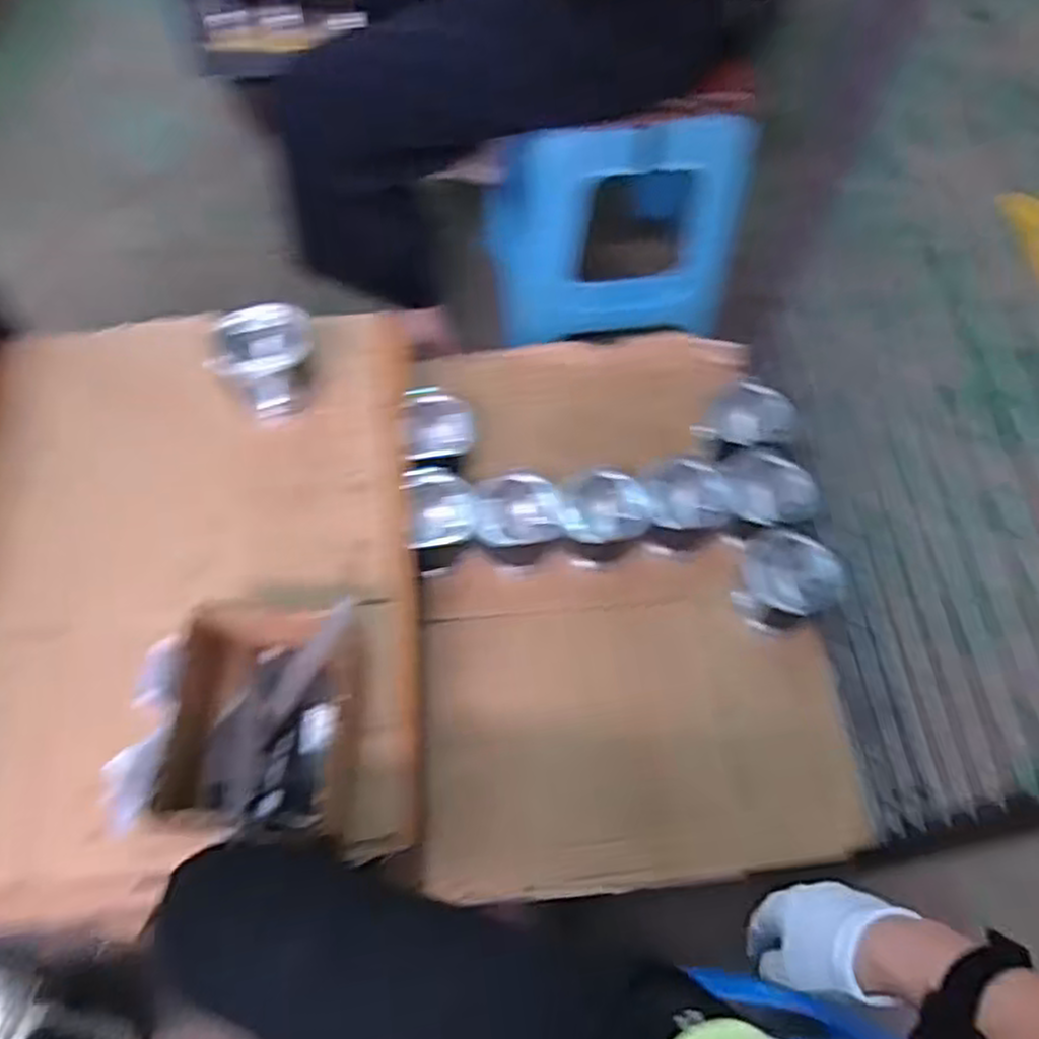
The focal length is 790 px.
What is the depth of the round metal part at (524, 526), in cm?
95.1
